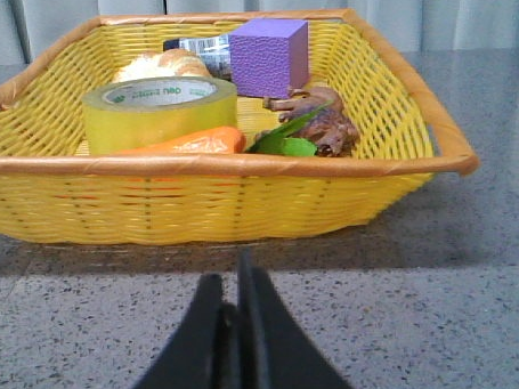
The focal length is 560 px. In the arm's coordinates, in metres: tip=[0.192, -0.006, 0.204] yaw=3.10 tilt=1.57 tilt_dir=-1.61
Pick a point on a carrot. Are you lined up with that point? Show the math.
Carrot: pixel (188, 142)
Spot straight below the gripper: below the picture
Error right in the picture ≈ -0.029 m
Error up in the picture ≈ 0.219 m
Picture right, in the arm's axes = (cos(yaw), sin(yaw)) = (cos(3.10), sin(3.10)) = (-0.999, 0.042)
Picture up, in the arm's axes = (-sin(yaw), cos(yaw)) = (-0.042, -0.999)
Move = error right × picture right + error up × picture up = -0.029 × (-0.999, 0.042) + 0.219 × (-0.042, -0.999) = (0.020, -0.220) m
New position = tip + move = (0.192, -0.006) + (0.020, -0.220) = (0.212, -0.226) m
Length of the move = √(0.020² + (-0.220)²) = 0.221 m
Lined up (within 0.02 m)? 0.221 ≥ 0.02, so no
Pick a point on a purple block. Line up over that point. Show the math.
Purple block: pixel (267, 56)
Spot straight below the gripper: below the picture
Error right in the picture ≈ 0.031 m
Error up in the picture ≈ 0.415 m
Picture right, in the arm's axes = (cos(yaw), sin(yaw)) = (cos(3.10), sin(3.10)) = (-0.999, 0.042)
Picture up, in the arm's axes = (-sin(yaw), cos(yaw)) = (-0.042, -0.999)
Move = error right × picture right + error up × picture up = 0.031 × (-0.999, 0.042) + 0.415 × (-0.042, -0.999) = (-0.048, -0.413) m
New position = tip + move = (0.192, -0.006) + (-0.048, -0.413) = (0.144, -0.419) m
Length of the move = √((-0.048)² + (-0.413)²) = 0.416 m
Lined up already (within 0.02 m)? 0.416 ≥ 0.02, so no
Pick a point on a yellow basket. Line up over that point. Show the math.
Yellow basket: pixel (171, 202)
Spot straight below the gripper: below the picture
Error right in the picture ≈ -0.035 m
Error up in the picture ≈ 0.158 m
Picture right, in the arm's axes = (cos(yaw), sin(yaw)) = (cos(3.10), sin(3.10)) = (-0.999, 0.042)
Picture up, in the arm's axes = (-sin(yaw), cos(yaw)) = (-0.042, -0.999)
Move = error right × picture right + error up × picture up = -0.035 × (-0.999, 0.042) + 0.158 × (-0.042, -0.999) = (0.028, -0.159) m
New position = tip + move = (0.192, -0.006) + (0.028, -0.159) = (0.220, -0.165) m
Length of the move = √(0.028² + (-0.159)²) = 0.161 m
Lined up already (within 0.02 m)? 0.161 ≥ 0.02, so no
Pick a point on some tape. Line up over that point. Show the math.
Tape: pixel (160, 113)
Spot straight below the gripper: below the picture
Error right in the picture ≈ -0.048 m
Error up in the picture ≈ 0.243 m
Picture right, in the arm's axes = (cos(yaw), sin(yaw)) = (cos(3.10), sin(3.10)) = (-0.999, 0.042)
Picture up, in the arm's axes = (-sin(yaw), cos(yaw)) = (-0.042, -0.999)
Move = error right × picture right + error up × picture up = -0.048 × (-0.999, 0.042) + 0.243 × (-0.042, -0.999) = (0.038, -0.245) m
New position = tip + move = (0.192, -0.006) + (0.038, -0.245) = (0.230, -0.251) m
Length of the move = √(0.038² + (-0.245)²) = 0.248 m
Lined up already (within 0.02 m)? 0.248 ≥ 0.02, so no
